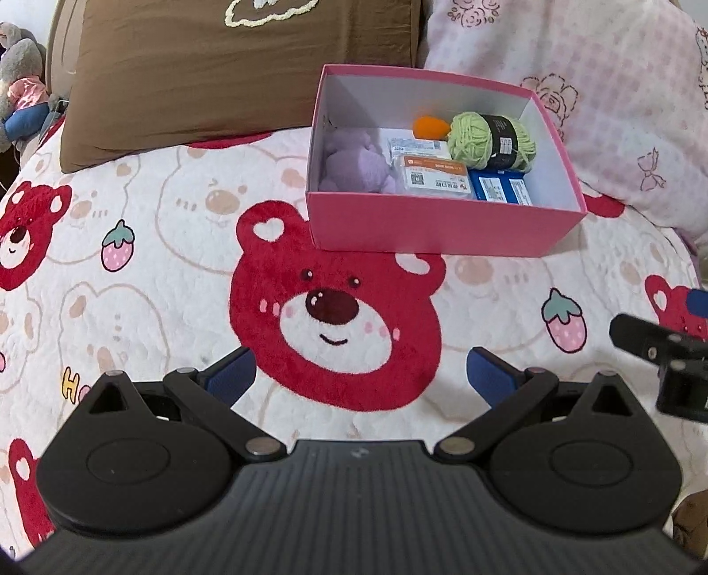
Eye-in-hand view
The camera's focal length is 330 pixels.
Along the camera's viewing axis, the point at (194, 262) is 350 millimeters out.
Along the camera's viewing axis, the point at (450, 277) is 356 millimeters out.
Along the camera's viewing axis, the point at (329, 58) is 348 millimeters out.
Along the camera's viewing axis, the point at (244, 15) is 319 millimeters out.
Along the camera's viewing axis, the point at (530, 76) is 345 millimeters out.
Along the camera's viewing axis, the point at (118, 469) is 43 millimeters out.
